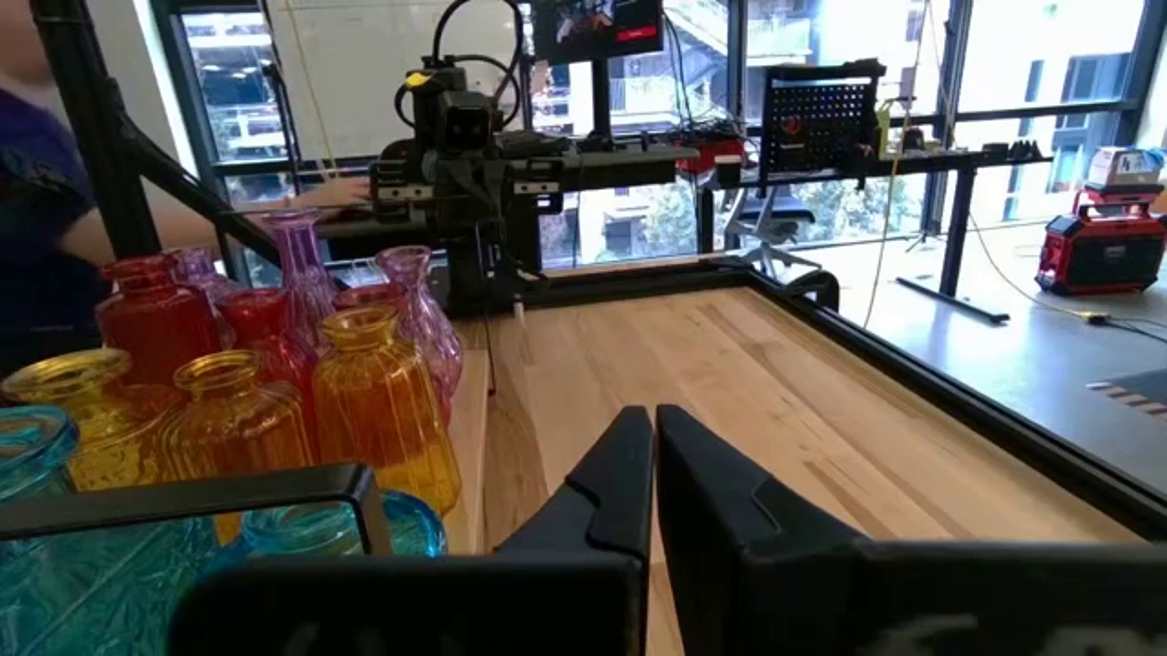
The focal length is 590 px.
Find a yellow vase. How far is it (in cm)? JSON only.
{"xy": [378, 416], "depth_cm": 27.1}
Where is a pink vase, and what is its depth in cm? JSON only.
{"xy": [310, 285], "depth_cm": 34.0}
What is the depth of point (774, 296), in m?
0.741
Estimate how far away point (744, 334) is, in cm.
64.3
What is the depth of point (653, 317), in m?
0.710
